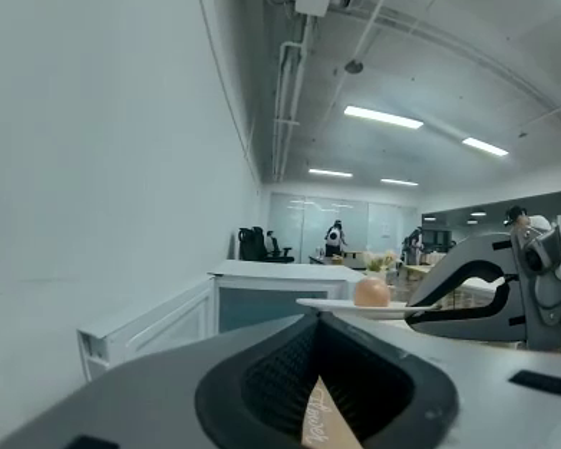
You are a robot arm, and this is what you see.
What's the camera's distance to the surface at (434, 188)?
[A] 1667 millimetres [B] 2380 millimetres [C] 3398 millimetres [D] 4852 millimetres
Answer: D
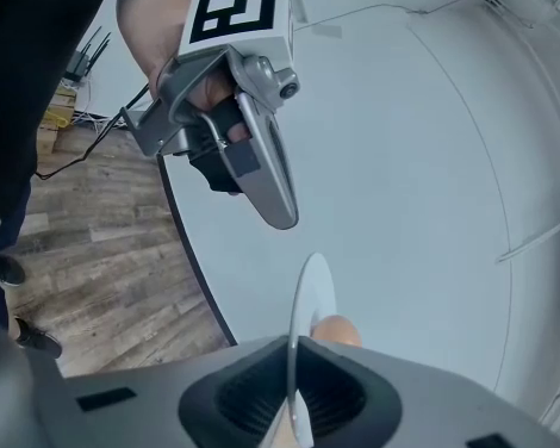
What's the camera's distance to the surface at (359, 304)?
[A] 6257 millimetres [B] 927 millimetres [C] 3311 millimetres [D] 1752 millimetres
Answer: B
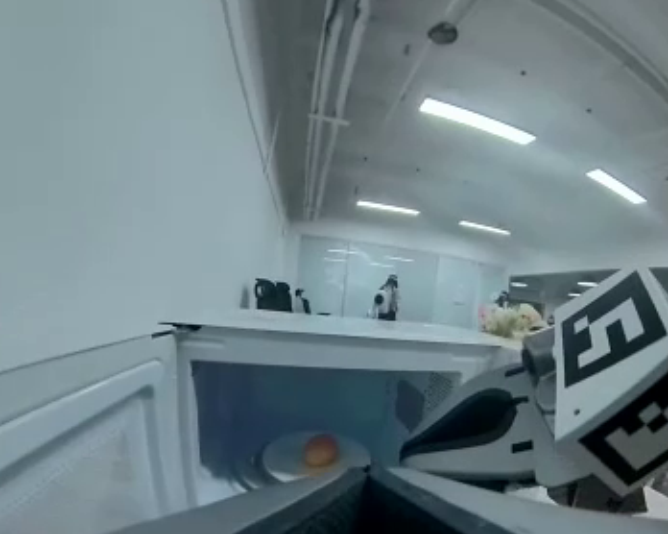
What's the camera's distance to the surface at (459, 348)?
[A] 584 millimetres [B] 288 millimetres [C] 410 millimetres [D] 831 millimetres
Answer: B
